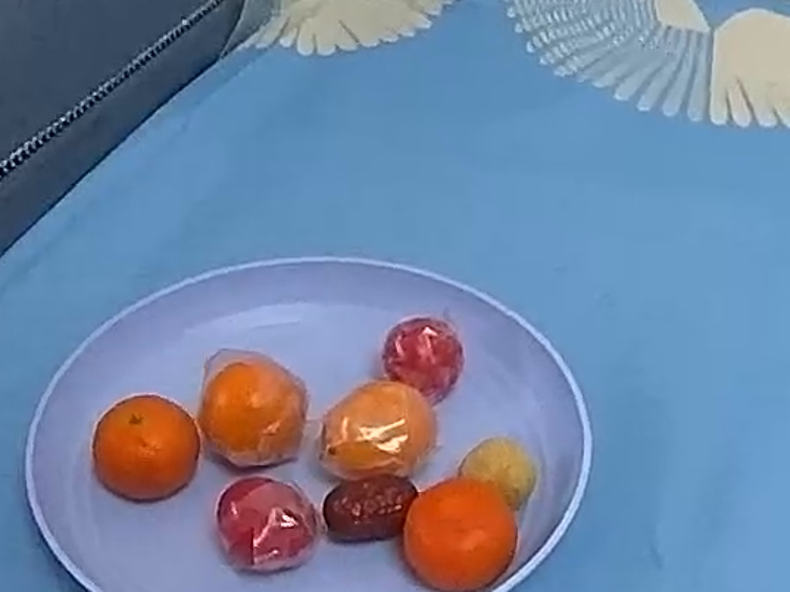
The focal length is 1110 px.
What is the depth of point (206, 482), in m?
0.395
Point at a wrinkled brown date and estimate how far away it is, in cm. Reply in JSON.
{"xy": [368, 508], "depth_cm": 36.8}
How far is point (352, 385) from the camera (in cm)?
42.7
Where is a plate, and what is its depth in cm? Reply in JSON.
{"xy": [318, 315], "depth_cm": 45.7}
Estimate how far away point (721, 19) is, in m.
0.667
